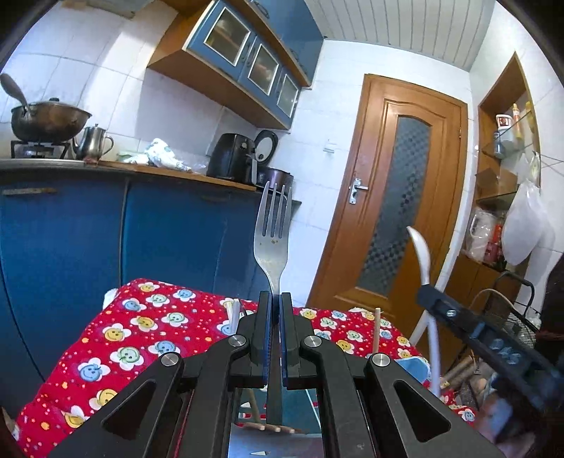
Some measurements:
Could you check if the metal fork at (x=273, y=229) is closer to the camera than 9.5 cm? No
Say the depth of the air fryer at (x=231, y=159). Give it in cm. 110.0 cm
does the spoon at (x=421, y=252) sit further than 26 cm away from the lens No
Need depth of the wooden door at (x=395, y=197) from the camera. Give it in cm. 128.5 cm
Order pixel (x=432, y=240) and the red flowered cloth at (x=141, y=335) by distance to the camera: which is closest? The red flowered cloth at (x=141, y=335)
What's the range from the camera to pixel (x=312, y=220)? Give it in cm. 155.4 cm
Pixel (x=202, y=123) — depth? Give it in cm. 115.3 cm
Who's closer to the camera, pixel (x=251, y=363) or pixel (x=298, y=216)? Pixel (x=251, y=363)
